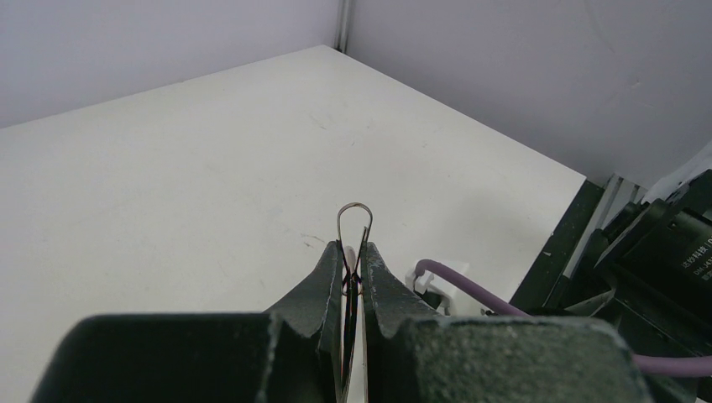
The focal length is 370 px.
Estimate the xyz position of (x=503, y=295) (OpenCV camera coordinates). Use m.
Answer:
(0.180, 0.115, 0.458)

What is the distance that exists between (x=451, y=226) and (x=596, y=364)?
516 mm

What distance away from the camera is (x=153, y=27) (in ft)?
2.034

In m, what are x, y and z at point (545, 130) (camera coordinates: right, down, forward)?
(0.387, -0.154, 0.757)

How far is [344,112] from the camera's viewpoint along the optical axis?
0.719 meters

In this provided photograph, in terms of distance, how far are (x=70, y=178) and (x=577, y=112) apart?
85.8 cm

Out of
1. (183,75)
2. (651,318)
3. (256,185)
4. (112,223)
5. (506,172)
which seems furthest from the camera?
(183,75)

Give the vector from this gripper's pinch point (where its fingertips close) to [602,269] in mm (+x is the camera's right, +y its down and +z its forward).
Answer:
(162, 25, 90)

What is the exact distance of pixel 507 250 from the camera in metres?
0.515

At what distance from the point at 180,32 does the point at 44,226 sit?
0.414 m

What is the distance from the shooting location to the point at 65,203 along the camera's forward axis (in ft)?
1.501

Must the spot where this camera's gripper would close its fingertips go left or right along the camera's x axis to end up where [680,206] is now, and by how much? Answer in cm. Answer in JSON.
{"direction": "right", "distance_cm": 18.2}

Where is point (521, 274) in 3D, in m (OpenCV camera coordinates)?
(0.217, 0.094, 0.487)

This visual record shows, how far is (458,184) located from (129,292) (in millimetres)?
486

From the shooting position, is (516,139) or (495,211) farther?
(516,139)

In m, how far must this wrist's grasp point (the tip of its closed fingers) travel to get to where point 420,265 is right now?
0.180

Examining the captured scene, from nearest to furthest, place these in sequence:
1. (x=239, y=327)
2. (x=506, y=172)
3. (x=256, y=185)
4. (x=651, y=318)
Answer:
(x=239, y=327)
(x=651, y=318)
(x=256, y=185)
(x=506, y=172)

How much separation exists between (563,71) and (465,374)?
31.65 inches

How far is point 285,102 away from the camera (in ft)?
2.343

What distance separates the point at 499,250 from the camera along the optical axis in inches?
20.17

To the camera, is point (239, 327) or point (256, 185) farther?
point (256, 185)

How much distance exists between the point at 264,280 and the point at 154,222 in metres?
0.168

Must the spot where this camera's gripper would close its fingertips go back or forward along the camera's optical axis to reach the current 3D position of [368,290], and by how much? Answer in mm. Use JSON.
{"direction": "back", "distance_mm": 56}

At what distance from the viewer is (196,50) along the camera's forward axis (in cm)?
70.3

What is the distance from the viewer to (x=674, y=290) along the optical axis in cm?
21.1

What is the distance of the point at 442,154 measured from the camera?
668 mm
